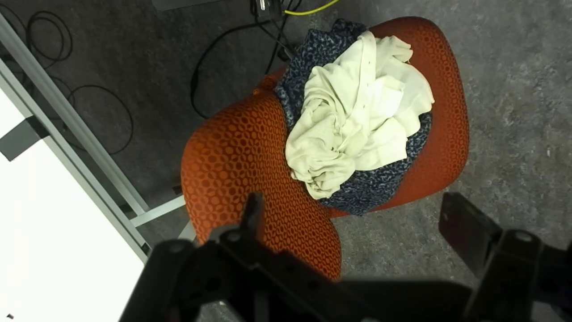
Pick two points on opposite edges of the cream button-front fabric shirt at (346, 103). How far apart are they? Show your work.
Real size: about 27.2 cm
Opposite edges: (327, 64), (379, 166)
Apparent size = sqrt((379 - 327)^2 + (166 - 64)^2) = 114 px
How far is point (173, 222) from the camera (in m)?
1.74
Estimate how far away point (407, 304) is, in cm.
8.6
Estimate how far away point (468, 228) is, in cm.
13.2
